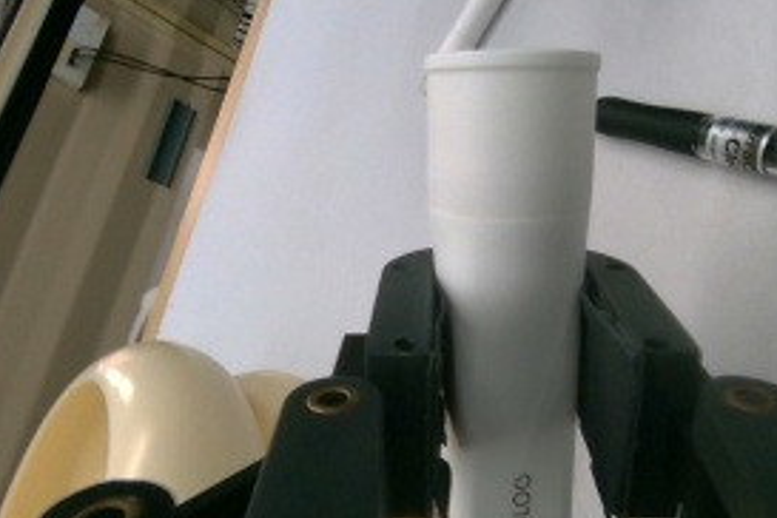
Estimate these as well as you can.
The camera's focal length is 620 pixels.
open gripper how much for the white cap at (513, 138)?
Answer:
2.0 centimetres
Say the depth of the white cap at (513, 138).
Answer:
7.9 centimetres
